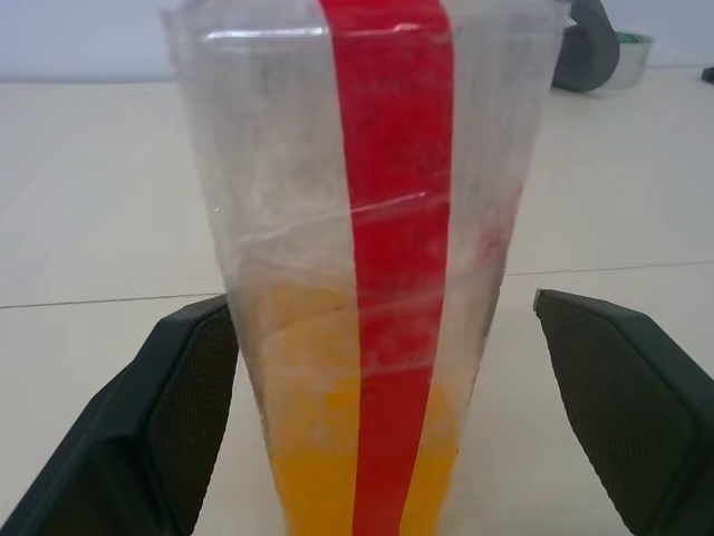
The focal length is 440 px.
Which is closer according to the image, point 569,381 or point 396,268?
point 396,268

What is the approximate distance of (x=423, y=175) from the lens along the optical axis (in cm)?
5.6

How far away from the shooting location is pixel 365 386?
0.068m

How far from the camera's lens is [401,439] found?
0.248 ft

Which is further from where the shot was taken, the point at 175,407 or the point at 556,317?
the point at 556,317

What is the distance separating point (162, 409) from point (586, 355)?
2.87 inches

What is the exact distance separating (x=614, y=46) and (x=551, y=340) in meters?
0.445

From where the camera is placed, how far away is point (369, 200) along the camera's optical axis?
5.8cm

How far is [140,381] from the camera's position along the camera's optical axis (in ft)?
0.203

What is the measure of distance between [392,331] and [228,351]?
36mm

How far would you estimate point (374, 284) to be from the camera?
2.45 inches

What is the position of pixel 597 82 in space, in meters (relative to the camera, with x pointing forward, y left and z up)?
(0.443, -0.244, 0.193)

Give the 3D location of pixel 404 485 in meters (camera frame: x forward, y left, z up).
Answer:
(0.083, -0.008, -0.041)

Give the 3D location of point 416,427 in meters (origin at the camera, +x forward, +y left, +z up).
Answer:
(0.076, -0.010, -0.028)

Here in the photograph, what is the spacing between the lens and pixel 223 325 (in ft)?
0.270

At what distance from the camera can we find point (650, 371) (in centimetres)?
6.4

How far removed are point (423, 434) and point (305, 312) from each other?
0.034 m

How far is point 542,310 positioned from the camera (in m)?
0.101

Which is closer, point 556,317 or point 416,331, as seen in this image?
point 416,331
